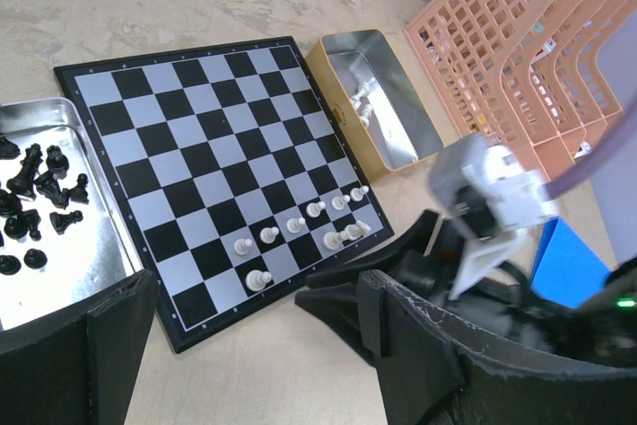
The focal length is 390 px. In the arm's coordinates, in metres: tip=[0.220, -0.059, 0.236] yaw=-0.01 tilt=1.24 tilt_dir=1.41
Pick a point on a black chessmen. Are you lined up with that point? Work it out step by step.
Black chessmen: pixel (21, 182)
Where the gripper would land if lowered vertically: (170, 324)
Error right in the image ~ -0.131 m
Error up in the image ~ 0.106 m
Image right, in the arm's axes = (cos(yaw), sin(yaw)) = (cos(-0.01), sin(-0.01)) = (1.000, -0.010)
Image up, in the arm's axes = (-sin(yaw), cos(yaw)) = (0.010, 1.000)
Move = error right * image right + error up * image up = -0.131 * (1.000, -0.010) + 0.106 * (0.010, 1.000) = (-0.130, 0.107) m
Goal = tip + move = (0.220, -0.059) + (-0.130, 0.107) = (0.090, 0.048) m
Length of the move = sqrt((-0.130)**2 + 0.107**2) = 0.168 m
Lined up (within 0.02 m)? 0.168 >= 0.02, so no
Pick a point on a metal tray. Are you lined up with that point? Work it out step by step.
Metal tray: pixel (92, 254)
Where the gripper would land if lowered vertically: (170, 324)
Error right in the image ~ -0.070 m
Error up in the image ~ 0.056 m
Image right, in the arm's axes = (cos(yaw), sin(yaw)) = (cos(-0.01), sin(-0.01)) = (1.000, -0.010)
Image up, in the arm's axes = (-sin(yaw), cos(yaw)) = (0.010, 1.000)
Move = error right * image right + error up * image up = -0.070 * (1.000, -0.010) + 0.056 * (0.010, 1.000) = (-0.069, 0.057) m
Goal = tip + move = (0.220, -0.059) + (-0.069, 0.057) = (0.151, -0.002) m
Length of the move = sqrt((-0.069)**2 + 0.057**2) = 0.089 m
Lined up (within 0.02 m)? 0.089 >= 0.02, so no
